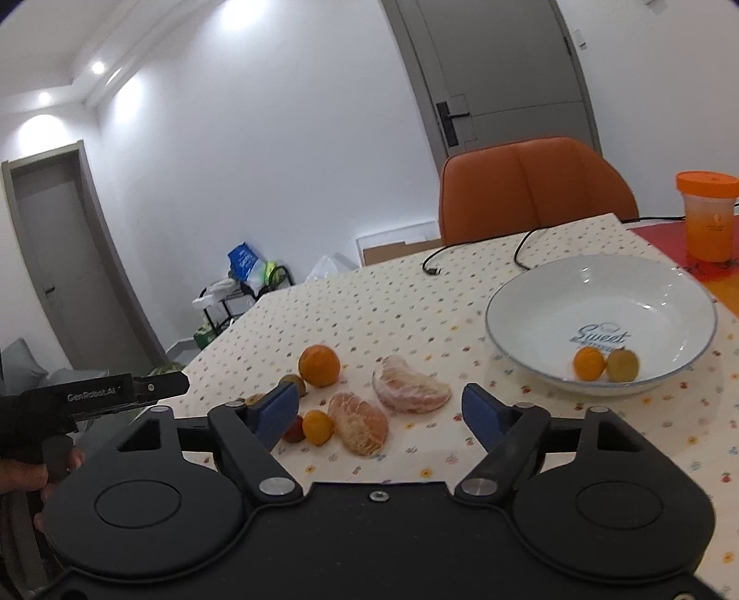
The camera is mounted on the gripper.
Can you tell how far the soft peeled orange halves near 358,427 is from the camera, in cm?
The photo places the soft peeled orange halves near 358,427 at a depth of 23.7 cm.
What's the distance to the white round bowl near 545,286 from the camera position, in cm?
From where the picture was taken, the white round bowl near 545,286 is about 31.4 cm away.
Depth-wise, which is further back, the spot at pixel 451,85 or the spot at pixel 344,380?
Of the spot at pixel 451,85 and the spot at pixel 344,380, the one farther from the camera is the spot at pixel 451,85.
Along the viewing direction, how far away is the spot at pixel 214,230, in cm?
The spot at pixel 214,230 has a depth from the camera of 200.5 cm.
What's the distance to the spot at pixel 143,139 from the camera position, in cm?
From where the picture was taken, the spot at pixel 143,139 is about 178.6 cm away.
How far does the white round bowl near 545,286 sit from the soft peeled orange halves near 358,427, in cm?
A string stretched from the soft peeled orange halves near 358,427 to the white round bowl near 545,286 would measure 22.2 cm.
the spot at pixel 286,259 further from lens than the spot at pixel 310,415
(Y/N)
Y
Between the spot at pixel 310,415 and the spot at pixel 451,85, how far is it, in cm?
A straight line from the spot at pixel 451,85 to the spot at pixel 310,415 would be 166.1 cm long.
